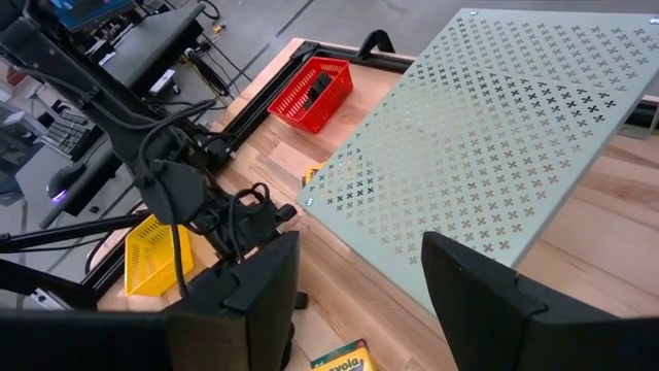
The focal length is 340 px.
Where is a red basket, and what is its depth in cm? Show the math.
Location: (310, 119)
Edges: (289, 124), (341, 60)
Span in pixels = sqrt((341 - 289)^2 + (124 - 60)^2) = 82 px
Physical span ≈ 15.8 cm
Depth = focal length * physical span / span in pixels = 340 * 15.8 / 82 = 65.5 cm
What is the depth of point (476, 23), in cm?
38.6
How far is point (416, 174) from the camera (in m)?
0.314
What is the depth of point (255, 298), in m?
0.063
